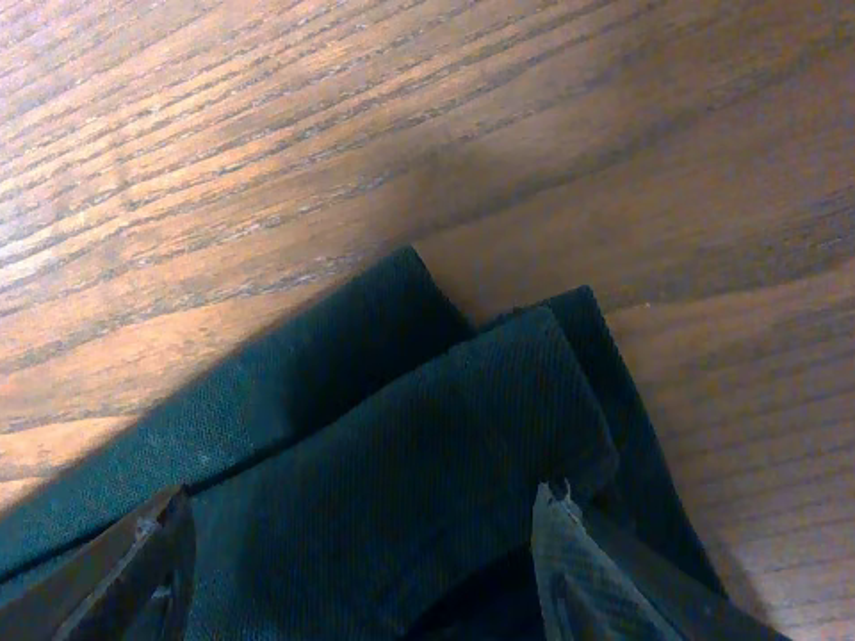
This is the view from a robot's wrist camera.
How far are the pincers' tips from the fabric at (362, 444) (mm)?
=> 26
